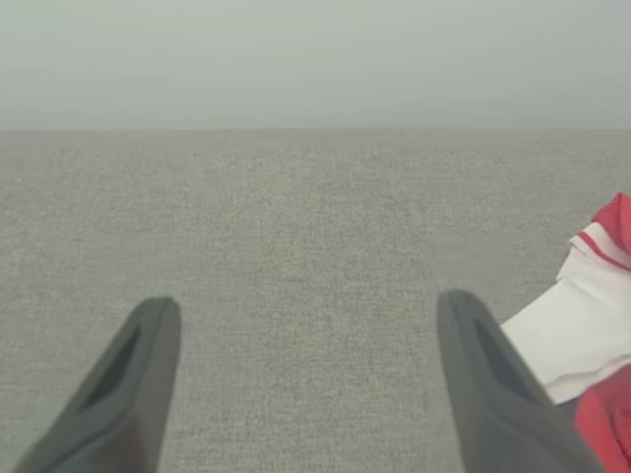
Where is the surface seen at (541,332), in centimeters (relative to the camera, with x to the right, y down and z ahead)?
(10.0, 4.3, 28.4)

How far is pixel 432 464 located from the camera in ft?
0.777

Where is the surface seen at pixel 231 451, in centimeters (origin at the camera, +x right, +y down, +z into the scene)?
(-3.2, 8.1, 24.2)

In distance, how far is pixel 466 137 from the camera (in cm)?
46.6

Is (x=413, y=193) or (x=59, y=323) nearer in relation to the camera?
(x=59, y=323)

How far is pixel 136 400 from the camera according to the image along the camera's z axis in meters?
0.082

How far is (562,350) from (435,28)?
400mm

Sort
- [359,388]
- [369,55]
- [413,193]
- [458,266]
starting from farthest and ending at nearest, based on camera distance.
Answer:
[369,55] → [413,193] → [458,266] → [359,388]

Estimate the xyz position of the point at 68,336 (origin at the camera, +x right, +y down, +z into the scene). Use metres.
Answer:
(-0.109, 0.045, 0.289)

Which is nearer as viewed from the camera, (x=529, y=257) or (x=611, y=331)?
(x=611, y=331)

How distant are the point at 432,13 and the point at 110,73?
29.8 cm

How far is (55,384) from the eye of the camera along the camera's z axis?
268 millimetres

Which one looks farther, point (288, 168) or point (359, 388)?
point (288, 168)

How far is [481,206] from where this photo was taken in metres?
0.375

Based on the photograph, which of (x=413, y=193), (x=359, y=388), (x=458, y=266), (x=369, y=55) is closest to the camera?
(x=359, y=388)

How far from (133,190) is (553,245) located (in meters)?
0.241

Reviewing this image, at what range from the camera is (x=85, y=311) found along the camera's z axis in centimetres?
30.2

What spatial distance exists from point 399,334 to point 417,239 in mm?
73

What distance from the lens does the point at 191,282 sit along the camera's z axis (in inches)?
12.49

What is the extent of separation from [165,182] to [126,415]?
0.334 metres

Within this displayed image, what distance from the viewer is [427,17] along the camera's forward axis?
58.9 centimetres

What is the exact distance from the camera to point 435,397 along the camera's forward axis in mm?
261

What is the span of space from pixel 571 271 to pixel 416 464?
0.132 meters
